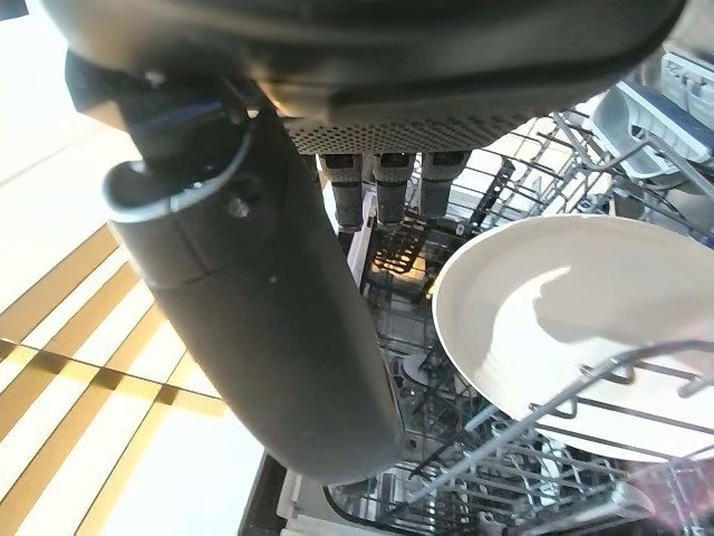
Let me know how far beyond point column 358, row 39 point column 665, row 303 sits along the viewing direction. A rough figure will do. 17 centimetres
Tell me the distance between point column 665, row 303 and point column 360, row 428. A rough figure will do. 24 centimetres
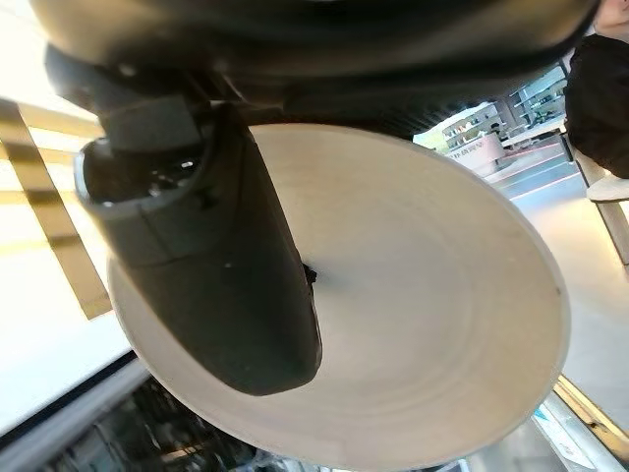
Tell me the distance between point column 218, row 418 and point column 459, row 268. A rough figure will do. 14 centimetres
